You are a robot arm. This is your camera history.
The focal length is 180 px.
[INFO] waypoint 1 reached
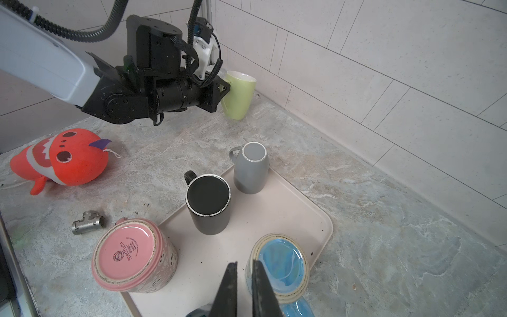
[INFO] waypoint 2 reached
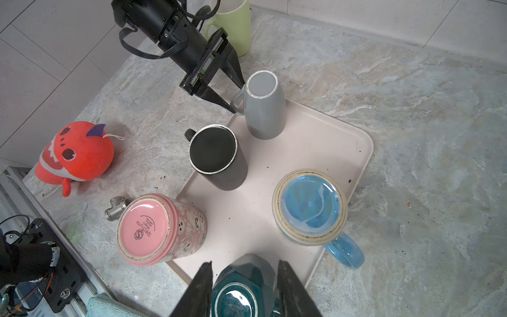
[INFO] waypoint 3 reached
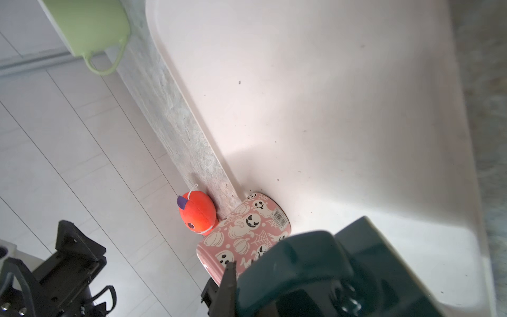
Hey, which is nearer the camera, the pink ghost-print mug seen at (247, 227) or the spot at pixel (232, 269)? The spot at pixel (232, 269)
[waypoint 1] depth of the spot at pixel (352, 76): ~45.9 centimeters
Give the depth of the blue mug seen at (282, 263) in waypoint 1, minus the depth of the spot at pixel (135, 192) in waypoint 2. -14.3 centimeters
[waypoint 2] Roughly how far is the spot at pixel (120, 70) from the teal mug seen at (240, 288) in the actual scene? ~63.7 centimeters
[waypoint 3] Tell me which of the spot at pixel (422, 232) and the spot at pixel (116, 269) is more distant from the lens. The spot at pixel (116, 269)
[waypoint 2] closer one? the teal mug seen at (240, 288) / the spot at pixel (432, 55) The teal mug seen at (240, 288)
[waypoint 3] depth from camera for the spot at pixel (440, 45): ~8.2 centimeters
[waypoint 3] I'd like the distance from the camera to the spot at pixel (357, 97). ~11.7 centimeters
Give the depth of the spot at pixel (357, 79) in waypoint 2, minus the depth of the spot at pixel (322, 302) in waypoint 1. 4.9 centimeters
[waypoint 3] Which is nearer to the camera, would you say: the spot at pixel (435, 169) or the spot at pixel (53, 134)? The spot at pixel (435, 169)
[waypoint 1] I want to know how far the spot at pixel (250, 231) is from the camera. ~38.3 centimeters
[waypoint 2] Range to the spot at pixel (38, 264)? ~32.9 centimeters
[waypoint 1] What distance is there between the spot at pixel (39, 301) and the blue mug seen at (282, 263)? ~40.6 centimeters
